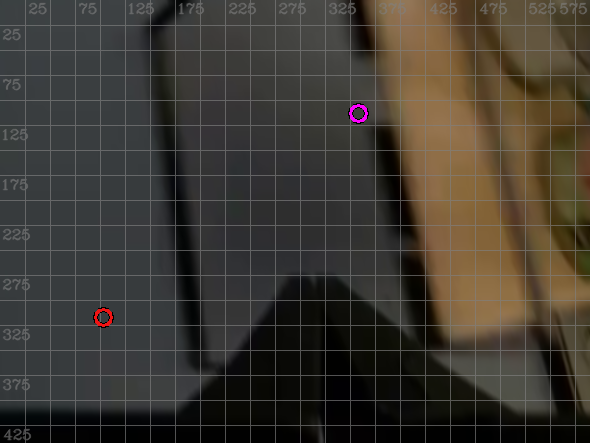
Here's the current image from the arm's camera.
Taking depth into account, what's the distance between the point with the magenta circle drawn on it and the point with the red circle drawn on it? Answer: ~10.3 in
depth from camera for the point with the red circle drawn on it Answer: ~9.9 in
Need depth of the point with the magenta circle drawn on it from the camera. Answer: ~16.9 in
